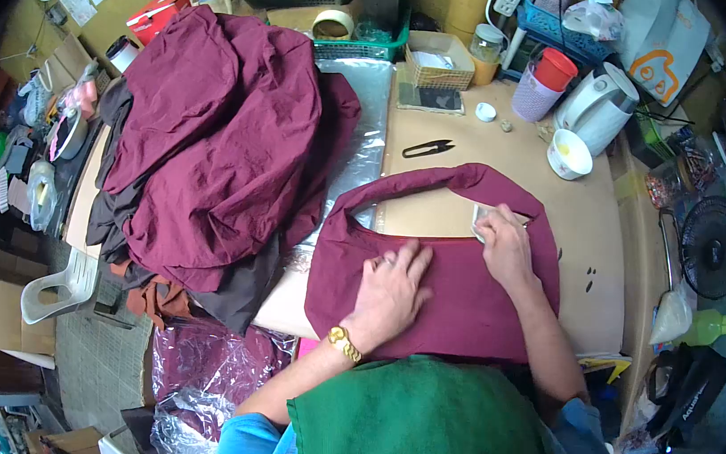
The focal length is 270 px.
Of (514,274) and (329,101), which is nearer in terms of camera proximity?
(514,274)

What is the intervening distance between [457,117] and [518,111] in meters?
0.149

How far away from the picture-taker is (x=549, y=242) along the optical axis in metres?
0.363

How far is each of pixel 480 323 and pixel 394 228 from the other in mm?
198

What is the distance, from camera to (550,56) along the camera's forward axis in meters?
0.353

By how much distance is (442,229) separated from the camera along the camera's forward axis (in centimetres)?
42.1

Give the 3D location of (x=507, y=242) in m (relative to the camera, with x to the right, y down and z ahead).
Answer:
(0.187, 0.018, 0.319)

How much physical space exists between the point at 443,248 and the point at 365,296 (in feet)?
0.476

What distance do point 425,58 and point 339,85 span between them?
0.913 feet

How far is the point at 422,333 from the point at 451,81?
1.589 feet

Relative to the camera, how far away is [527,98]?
0.441 meters

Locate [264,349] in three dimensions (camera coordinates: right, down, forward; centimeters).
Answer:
(-19.9, 24.4, 48.4)

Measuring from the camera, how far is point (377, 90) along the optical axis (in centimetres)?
49.0

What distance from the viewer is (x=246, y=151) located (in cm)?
31.0

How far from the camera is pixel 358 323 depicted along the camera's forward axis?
1.041ft

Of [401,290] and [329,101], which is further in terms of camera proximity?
[329,101]

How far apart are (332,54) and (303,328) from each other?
1.838 ft

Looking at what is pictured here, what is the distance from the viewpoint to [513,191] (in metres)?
0.404

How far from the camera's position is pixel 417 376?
0.251m

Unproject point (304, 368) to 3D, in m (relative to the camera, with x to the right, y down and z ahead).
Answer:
(-0.072, 0.173, 0.300)

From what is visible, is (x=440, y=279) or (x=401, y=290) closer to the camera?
(x=401, y=290)
